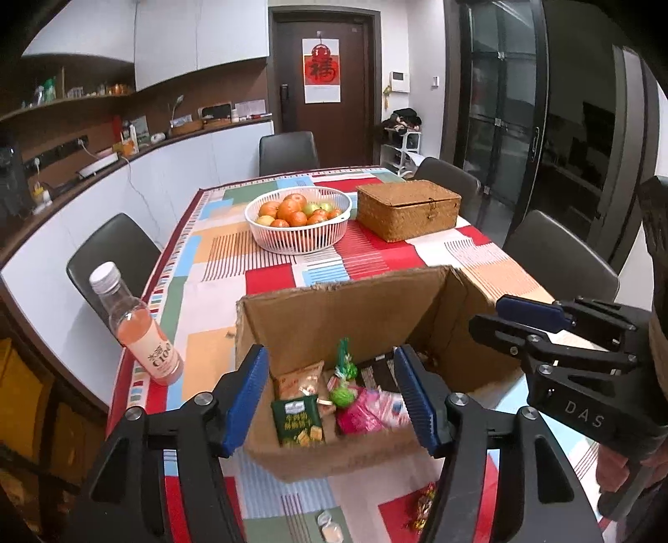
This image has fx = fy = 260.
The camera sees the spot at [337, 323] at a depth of 27 cm.
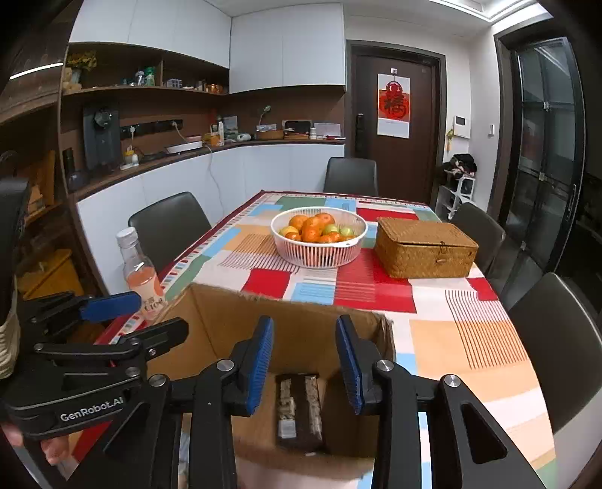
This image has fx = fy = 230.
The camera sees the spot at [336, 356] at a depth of 25 cm.
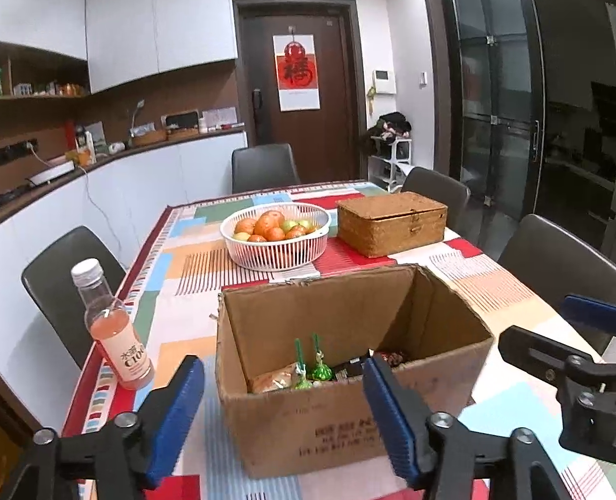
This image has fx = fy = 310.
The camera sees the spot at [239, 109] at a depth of 202 cm.
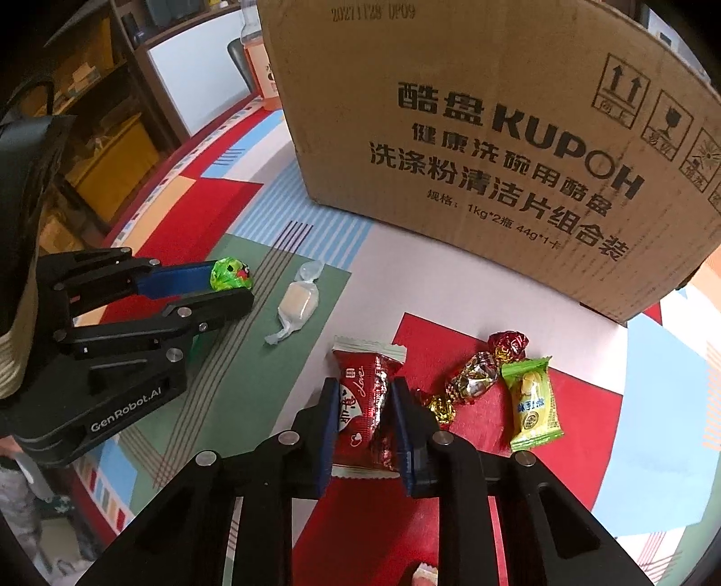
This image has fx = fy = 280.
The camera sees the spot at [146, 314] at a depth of 16 cm.
